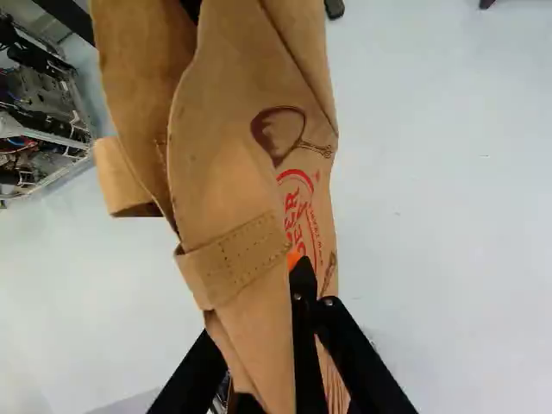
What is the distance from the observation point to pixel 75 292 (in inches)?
40.35

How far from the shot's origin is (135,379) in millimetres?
1020

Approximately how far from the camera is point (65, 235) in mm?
1013

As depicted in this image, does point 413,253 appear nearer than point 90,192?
Yes

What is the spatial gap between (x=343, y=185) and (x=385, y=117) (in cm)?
32.4

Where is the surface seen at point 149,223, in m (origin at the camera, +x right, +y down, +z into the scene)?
(-0.625, 0.043, 0.964)

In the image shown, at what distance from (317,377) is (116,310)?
4.300 feet

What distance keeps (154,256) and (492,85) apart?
1643 millimetres

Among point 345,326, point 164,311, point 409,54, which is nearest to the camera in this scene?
point 345,326

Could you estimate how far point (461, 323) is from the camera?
87.2 centimetres

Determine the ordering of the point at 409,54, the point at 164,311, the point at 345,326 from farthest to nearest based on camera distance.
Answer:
the point at 164,311 → the point at 409,54 → the point at 345,326

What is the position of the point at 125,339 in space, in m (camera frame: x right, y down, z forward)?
(-0.785, 0.622, 1.014)

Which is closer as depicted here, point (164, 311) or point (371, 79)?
point (371, 79)

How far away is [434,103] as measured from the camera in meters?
0.84

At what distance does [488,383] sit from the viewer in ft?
2.87

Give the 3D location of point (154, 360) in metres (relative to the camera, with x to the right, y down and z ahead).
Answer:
(-0.633, 0.722, 1.005)

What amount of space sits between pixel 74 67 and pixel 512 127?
1.93 m

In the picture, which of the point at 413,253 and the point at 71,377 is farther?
the point at 71,377

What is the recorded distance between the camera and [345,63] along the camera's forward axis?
861 mm

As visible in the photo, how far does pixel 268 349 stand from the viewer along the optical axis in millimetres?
98

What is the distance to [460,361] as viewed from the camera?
88.2 cm

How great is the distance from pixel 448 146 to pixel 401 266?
1.763 feet

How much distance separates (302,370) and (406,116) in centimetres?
102.6
